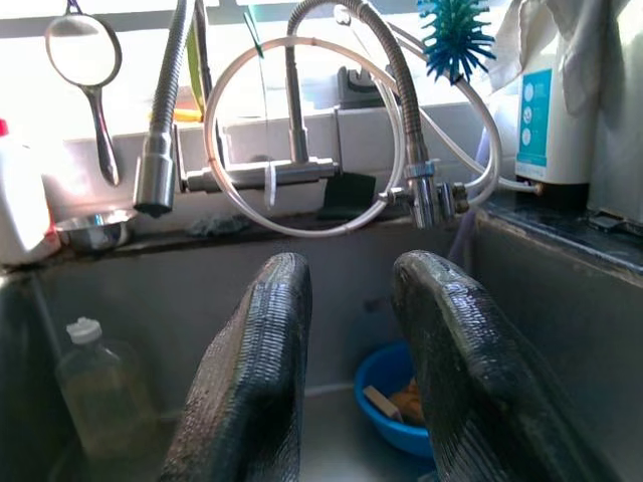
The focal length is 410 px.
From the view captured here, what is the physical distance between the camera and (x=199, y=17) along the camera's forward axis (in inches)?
16.54

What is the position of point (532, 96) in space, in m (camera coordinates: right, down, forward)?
(0.244, -0.163, 0.457)

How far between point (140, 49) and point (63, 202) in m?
0.214

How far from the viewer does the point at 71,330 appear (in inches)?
16.65

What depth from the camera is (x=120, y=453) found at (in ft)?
1.515

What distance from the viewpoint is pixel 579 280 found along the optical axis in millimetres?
329

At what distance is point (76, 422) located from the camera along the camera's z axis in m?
0.442

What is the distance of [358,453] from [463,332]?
444 millimetres

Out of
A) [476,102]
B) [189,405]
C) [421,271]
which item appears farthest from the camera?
[476,102]

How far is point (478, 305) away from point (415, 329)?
0.065 feet

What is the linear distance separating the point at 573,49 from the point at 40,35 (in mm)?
575

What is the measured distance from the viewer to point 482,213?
18.68 inches

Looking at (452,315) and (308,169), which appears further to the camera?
(308,169)

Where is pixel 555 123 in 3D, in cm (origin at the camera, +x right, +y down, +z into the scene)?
(24.7, -12.2, 41.8)

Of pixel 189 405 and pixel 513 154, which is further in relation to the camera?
pixel 513 154

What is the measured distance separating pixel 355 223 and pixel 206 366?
41.3 cm

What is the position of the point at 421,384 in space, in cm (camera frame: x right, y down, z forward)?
(2.1, 3.1, 8.4)

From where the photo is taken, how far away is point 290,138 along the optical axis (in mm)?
479

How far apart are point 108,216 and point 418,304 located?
0.495 m

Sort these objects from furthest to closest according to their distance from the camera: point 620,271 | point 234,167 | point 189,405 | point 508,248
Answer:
point 234,167
point 508,248
point 620,271
point 189,405

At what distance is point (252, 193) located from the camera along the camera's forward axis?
484 mm

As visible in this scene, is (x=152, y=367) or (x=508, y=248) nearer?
(x=508, y=248)

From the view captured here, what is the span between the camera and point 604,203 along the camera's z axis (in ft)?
1.242
